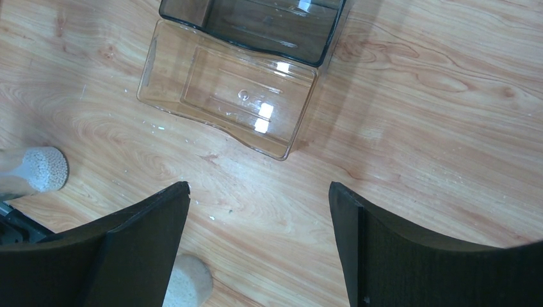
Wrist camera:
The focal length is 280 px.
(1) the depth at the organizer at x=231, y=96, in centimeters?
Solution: about 30.9 cm
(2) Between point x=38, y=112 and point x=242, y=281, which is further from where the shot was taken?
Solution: point x=38, y=112
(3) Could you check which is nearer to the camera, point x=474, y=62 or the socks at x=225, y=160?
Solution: not visible
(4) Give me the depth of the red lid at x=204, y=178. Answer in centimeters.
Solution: not in this picture
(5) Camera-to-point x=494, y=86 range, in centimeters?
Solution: about 24.0 cm
